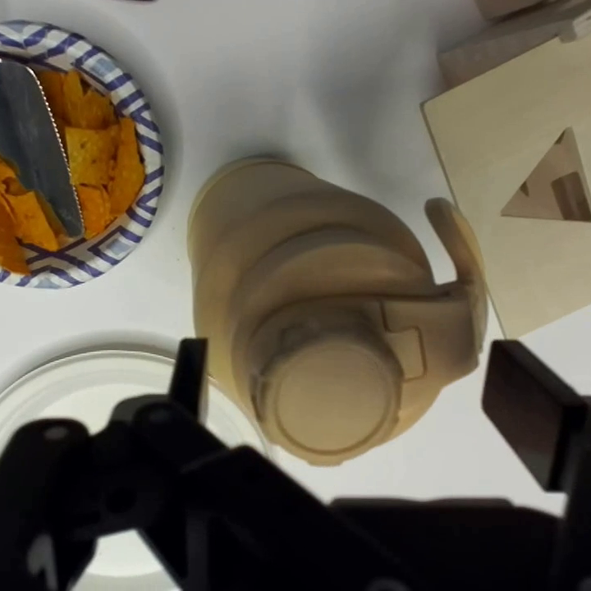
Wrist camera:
the small round tan lid width (real): 0.039 m
camera range to the small round tan lid: 0.158 m
